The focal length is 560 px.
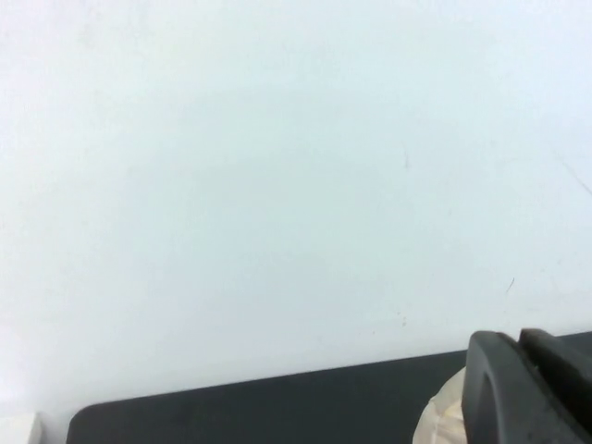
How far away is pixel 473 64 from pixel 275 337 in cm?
36.4

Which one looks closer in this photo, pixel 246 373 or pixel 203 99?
pixel 203 99

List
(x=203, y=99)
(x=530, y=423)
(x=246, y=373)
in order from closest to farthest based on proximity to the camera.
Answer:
(x=530, y=423)
(x=203, y=99)
(x=246, y=373)

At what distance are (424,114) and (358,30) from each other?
4.26 inches

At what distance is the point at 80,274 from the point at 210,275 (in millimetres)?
129

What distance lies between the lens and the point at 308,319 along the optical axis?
25.89 inches

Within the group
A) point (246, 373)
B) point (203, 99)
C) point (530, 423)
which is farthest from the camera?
point (246, 373)

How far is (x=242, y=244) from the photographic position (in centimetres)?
58.9

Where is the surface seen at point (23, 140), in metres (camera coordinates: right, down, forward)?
(-0.235, -0.083, 0.495)

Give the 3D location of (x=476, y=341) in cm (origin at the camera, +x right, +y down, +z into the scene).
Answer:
(3.5, 2.0, 10.7)

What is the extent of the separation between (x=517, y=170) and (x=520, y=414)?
573 mm

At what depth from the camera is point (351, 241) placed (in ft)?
2.008

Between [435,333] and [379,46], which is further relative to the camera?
[435,333]

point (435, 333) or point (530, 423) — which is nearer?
point (530, 423)

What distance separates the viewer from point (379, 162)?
57.0 centimetres

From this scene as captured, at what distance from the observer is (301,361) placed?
0.687 m

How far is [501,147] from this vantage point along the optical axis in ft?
1.929

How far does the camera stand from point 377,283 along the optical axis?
64.8 centimetres

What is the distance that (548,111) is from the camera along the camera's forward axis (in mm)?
576

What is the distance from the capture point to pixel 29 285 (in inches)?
22.27

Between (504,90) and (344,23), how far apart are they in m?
0.179

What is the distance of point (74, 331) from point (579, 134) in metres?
0.574

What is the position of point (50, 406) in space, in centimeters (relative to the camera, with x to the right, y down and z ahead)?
(-27.6, 19.6, 64.5)
